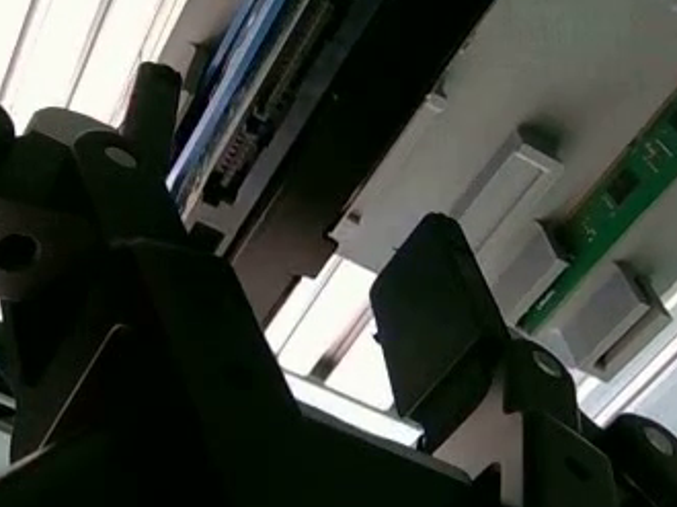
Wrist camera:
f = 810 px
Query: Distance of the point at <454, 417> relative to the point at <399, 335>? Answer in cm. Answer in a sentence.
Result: Going straight from the point at <399, 335> to the point at <454, 417> covers 2.6 centimetres.
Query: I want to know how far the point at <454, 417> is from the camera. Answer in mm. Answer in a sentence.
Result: Looking through the camera, the point at <454, 417> is about 128 millimetres away.
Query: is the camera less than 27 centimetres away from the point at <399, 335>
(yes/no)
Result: yes
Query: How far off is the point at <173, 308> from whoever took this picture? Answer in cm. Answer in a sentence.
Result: In camera coordinates, the point at <173, 308> has a depth of 8.2 centimetres.
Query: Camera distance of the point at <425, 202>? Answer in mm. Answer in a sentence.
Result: Measured from the camera, the point at <425, 202> is 297 millimetres away.
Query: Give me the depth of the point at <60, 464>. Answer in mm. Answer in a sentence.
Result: The camera is separated from the point at <60, 464> by 70 millimetres.
